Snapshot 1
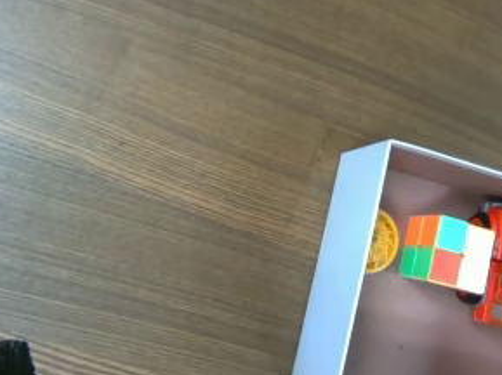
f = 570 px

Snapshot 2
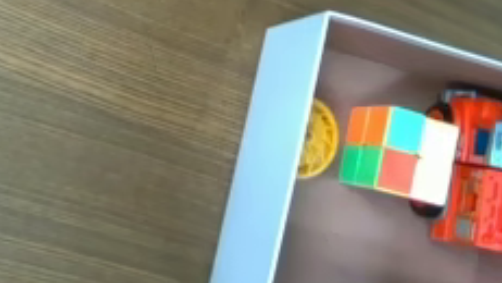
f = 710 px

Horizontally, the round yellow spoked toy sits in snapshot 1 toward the right.
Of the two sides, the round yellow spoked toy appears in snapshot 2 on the right.
